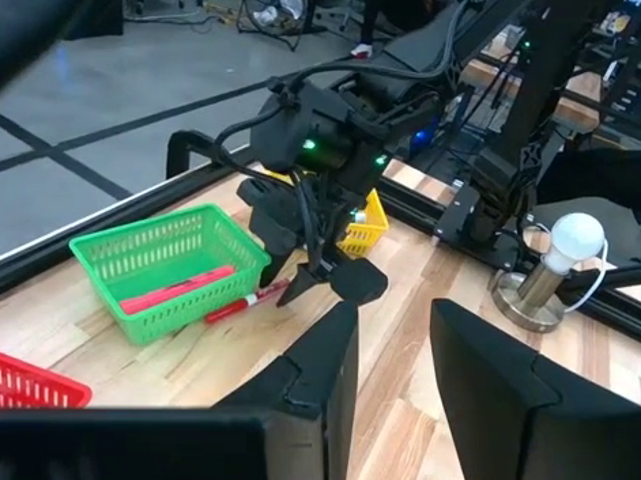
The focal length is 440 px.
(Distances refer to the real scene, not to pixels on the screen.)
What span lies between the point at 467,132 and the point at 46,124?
2383 millimetres

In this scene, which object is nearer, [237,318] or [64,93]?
[237,318]

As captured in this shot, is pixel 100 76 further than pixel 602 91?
Yes

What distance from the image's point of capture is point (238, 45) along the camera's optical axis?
12.849ft

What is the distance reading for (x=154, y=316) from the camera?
0.392 meters

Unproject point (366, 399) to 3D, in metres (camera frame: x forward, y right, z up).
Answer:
(0.418, 0.045, -0.152)

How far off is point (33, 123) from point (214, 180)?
2.103m

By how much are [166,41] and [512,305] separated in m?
3.744

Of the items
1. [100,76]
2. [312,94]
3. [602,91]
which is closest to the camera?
[312,94]

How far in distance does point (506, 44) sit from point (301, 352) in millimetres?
2198

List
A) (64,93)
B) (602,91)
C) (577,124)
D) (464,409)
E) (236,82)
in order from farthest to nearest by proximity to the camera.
(236,82) > (64,93) > (602,91) > (577,124) > (464,409)

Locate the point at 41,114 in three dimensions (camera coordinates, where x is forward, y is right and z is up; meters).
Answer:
(2.346, -1.405, 0.633)

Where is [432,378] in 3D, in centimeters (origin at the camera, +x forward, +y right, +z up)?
(45.2, 11.8, -14.6)

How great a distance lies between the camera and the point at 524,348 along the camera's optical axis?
75 millimetres

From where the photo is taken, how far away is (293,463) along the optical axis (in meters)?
0.043

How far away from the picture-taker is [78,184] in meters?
1.971

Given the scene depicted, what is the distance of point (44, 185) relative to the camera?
191.4 centimetres

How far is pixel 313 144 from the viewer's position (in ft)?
1.207

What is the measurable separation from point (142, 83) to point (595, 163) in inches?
103.79

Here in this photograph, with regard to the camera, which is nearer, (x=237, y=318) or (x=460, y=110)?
(x=237, y=318)

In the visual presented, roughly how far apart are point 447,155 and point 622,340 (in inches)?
80.99

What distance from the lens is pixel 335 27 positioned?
475.3 centimetres

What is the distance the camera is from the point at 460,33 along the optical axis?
374mm
